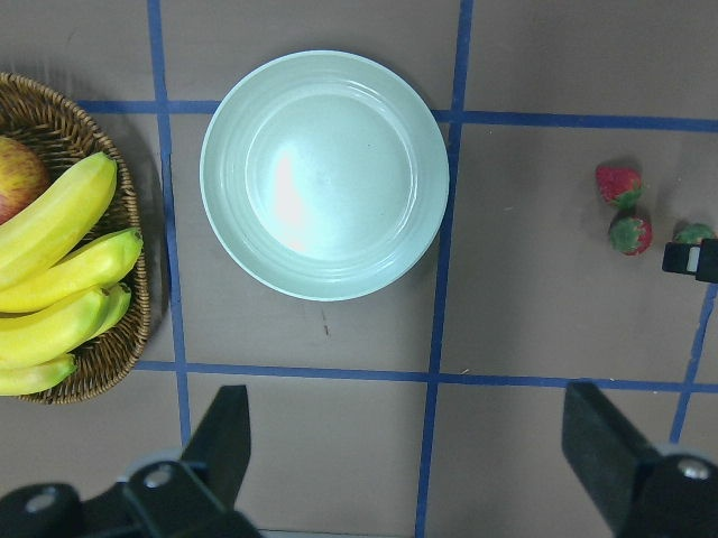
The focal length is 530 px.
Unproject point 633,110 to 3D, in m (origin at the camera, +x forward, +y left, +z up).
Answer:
(0.418, -0.212, 0.126)

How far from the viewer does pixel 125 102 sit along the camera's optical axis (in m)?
0.424

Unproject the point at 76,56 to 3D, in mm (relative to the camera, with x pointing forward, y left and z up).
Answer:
(414, 231, 167)

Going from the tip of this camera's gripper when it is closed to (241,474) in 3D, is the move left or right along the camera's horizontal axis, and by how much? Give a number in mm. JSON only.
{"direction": "left", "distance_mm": 44}

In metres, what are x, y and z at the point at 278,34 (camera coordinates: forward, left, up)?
(0.406, 0.069, 0.181)

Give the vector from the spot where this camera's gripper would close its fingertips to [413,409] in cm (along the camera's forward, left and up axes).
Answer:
(34.5, -3.2, -9.8)

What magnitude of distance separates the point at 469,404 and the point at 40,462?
43.7 centimetres

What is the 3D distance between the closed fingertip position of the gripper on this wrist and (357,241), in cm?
29.5

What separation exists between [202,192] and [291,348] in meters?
0.164

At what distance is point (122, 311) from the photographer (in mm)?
431

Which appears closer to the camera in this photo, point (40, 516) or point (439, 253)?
point (40, 516)

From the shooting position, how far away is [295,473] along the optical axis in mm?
530

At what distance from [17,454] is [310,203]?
1.324ft

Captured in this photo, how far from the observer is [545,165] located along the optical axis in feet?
1.419

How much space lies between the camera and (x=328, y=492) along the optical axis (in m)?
0.536

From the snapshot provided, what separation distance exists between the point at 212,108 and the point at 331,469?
0.358 metres

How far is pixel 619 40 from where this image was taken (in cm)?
40.3

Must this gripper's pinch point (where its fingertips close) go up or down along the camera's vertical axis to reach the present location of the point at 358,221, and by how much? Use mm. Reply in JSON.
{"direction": "up", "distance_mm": 78}

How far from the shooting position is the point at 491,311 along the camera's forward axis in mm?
472

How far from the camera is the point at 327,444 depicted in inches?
20.41

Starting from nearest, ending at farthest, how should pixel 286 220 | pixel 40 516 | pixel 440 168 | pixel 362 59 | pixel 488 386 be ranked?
pixel 40 516
pixel 362 59
pixel 440 168
pixel 286 220
pixel 488 386

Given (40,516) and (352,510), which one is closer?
(40,516)

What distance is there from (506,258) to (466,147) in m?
0.103

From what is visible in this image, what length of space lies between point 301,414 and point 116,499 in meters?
0.422

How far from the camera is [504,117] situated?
1.383 ft

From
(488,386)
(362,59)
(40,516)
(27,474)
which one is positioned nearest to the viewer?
(40,516)
